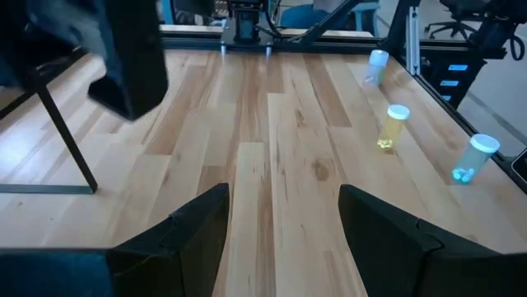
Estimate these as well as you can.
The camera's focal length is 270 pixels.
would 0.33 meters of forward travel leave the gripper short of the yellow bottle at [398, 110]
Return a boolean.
False

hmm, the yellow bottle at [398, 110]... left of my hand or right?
Right.

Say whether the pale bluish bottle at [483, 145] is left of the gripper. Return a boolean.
False

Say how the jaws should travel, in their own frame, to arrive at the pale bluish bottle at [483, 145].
0.240 meters right, 0.042 meters down, 0.191 meters forward.

